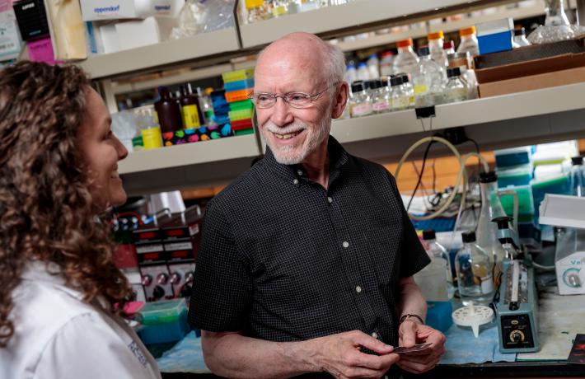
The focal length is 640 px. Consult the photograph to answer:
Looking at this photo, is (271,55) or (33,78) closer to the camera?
(33,78)

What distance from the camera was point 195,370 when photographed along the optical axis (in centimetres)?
205

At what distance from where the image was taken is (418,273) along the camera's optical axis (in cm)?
221

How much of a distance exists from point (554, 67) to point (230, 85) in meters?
1.12

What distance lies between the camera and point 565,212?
83.8 inches

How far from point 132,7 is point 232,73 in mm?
457

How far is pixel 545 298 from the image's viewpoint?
83.7 inches

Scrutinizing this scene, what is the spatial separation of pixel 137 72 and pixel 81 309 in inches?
72.3

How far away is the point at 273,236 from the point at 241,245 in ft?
0.30

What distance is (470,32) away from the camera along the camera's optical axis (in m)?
2.53

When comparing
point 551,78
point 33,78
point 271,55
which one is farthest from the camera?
point 551,78

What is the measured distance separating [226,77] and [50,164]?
1433 mm

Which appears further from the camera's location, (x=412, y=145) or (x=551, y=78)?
(x=412, y=145)

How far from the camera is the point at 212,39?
2.35 m

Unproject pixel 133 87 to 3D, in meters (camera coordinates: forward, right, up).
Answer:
(5.04, -1.25, 0.80)

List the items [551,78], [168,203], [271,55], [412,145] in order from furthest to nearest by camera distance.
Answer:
[168,203], [412,145], [551,78], [271,55]

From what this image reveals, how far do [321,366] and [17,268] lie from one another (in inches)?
33.3

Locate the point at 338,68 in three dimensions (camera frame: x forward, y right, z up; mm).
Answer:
(1863, 132, 350)

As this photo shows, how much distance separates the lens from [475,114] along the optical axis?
2180 mm

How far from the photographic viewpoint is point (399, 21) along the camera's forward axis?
2416mm

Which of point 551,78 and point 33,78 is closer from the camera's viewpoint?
point 33,78

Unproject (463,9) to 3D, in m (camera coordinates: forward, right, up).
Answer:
(2.40, 0.64, 0.67)

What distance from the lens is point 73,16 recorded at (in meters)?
2.53
